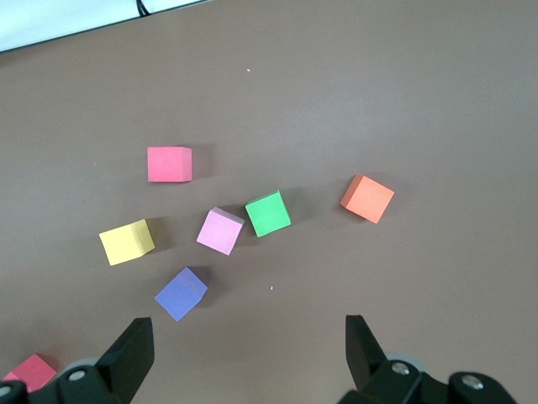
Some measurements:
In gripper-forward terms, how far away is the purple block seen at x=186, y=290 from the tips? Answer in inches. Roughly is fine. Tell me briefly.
16 inches forward.
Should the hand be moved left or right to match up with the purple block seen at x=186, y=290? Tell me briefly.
Left, that's it.
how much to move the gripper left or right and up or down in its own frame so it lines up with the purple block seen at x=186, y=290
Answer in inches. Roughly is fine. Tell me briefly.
Shift 5 inches left and 6 inches down.
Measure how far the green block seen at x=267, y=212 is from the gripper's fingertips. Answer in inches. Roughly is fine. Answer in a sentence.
The fingertips are 16 inches from the green block seen at x=267, y=212.
